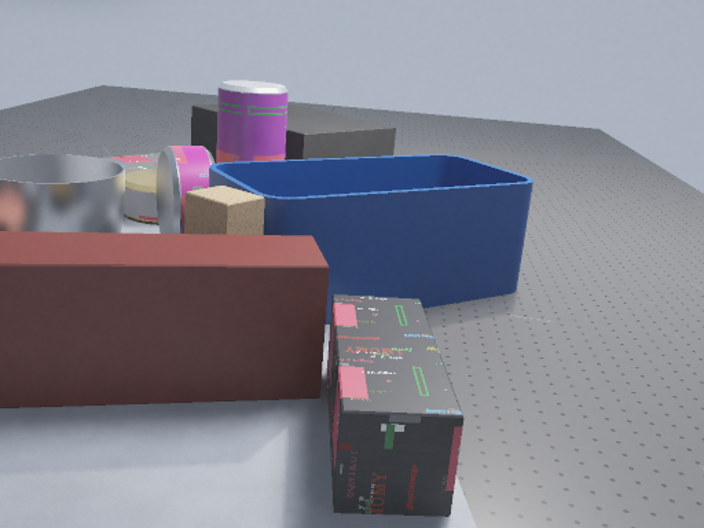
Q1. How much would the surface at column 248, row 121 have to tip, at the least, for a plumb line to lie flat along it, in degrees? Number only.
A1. 0

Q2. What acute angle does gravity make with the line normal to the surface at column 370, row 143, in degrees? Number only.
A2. 90

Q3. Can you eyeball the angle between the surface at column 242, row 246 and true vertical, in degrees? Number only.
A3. 90

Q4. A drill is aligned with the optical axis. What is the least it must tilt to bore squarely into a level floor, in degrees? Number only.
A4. 72

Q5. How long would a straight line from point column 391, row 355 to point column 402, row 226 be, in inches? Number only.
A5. 6.8

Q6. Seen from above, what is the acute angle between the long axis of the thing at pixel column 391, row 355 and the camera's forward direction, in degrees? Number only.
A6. 5

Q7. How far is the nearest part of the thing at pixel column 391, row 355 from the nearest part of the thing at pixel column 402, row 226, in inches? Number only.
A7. 2.4

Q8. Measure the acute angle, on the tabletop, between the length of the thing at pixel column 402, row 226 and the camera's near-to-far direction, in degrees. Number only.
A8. 57

